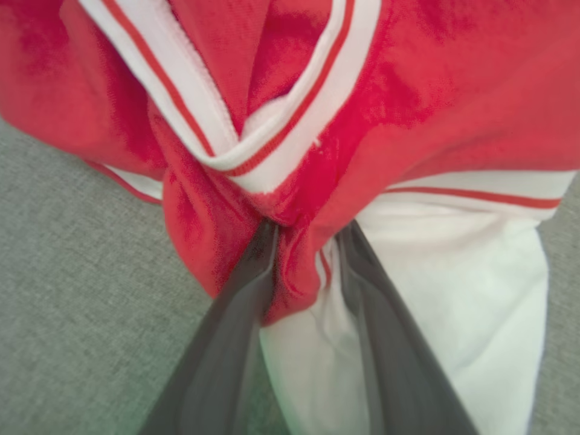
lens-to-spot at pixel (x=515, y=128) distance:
3.1 in.
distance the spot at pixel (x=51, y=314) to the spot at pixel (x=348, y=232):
3.7 in.
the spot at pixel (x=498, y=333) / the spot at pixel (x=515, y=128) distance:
2.4 in.
